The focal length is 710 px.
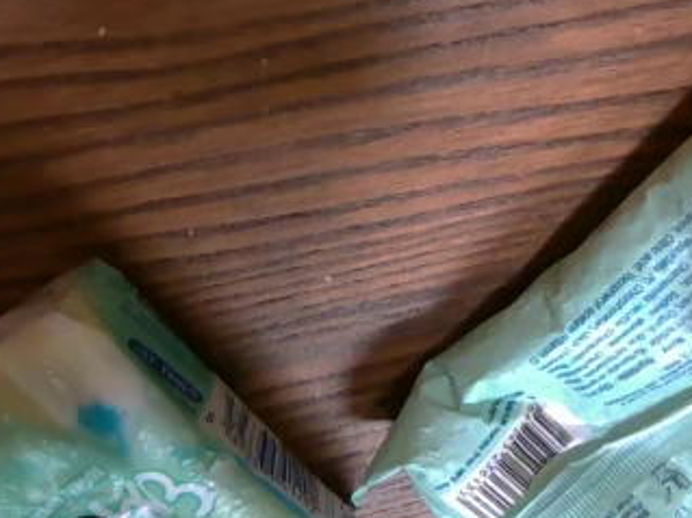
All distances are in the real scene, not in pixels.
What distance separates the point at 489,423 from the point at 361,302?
3.2 cm

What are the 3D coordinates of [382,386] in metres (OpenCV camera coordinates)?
(0.008, 0.025, 0.138)

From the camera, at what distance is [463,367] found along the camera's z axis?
0.125 metres

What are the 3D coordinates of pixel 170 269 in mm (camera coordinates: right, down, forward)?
(-30, 2, 128)

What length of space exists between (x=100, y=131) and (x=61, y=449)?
0.161ft

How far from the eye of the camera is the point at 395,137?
122mm

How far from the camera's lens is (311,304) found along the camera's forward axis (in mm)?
132

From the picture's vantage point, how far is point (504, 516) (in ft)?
0.421

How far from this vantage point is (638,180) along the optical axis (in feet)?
0.413

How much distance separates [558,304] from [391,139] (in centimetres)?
4.0

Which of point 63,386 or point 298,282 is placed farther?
point 298,282

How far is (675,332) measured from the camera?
0.111m

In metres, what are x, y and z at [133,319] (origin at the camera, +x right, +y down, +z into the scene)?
(-0.033, 0.010, 0.118)

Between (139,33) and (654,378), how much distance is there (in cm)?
10.0

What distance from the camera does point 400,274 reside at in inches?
5.13

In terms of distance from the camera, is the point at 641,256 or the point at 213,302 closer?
the point at 641,256

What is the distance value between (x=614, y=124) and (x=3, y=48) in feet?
0.321

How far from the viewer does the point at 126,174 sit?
0.401ft

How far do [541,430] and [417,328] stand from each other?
1.19 inches

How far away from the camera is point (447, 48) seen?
0.117m
